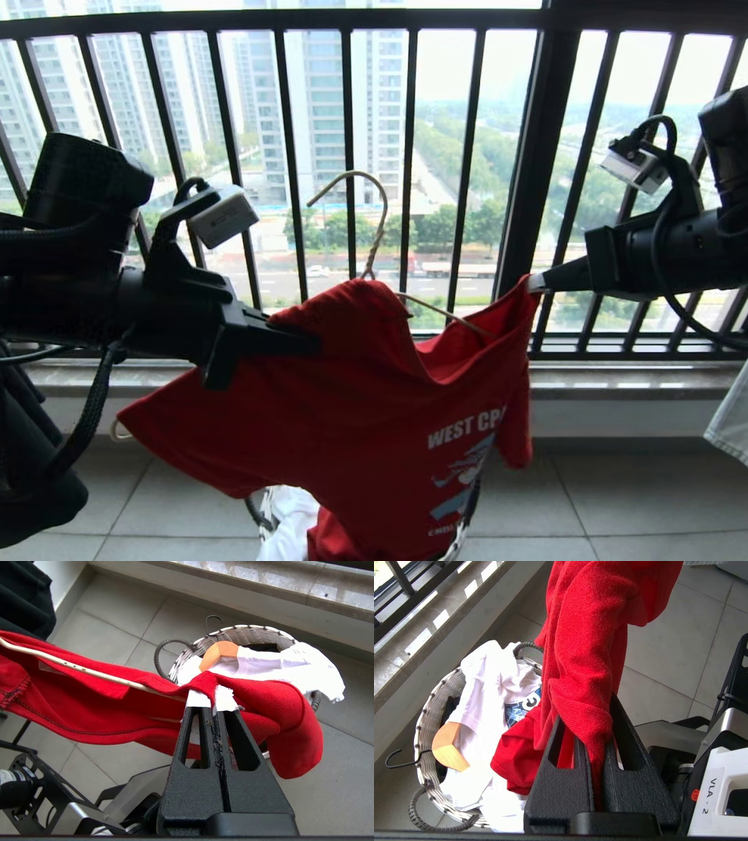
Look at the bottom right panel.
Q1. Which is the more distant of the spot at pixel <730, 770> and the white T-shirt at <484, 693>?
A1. The white T-shirt at <484, 693>

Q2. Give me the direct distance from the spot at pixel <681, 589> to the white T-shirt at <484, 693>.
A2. Roughly 120.0 centimetres

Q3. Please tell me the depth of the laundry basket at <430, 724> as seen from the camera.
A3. Roughly 59.2 centimetres

